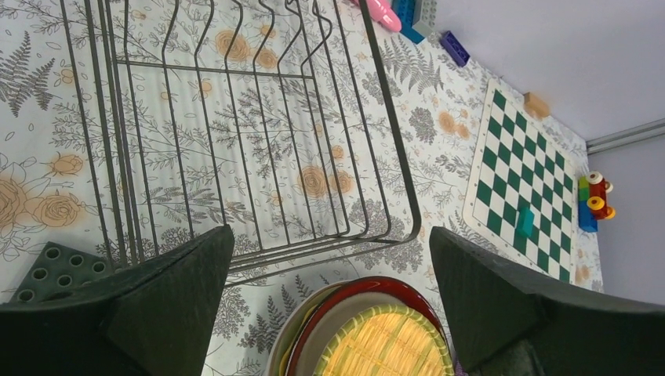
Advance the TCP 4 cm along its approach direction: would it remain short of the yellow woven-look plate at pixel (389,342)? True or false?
False.
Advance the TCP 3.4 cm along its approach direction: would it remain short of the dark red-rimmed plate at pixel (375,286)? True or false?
True.
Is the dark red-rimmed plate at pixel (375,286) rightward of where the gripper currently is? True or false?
True.
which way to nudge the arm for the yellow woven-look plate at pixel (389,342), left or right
Right.
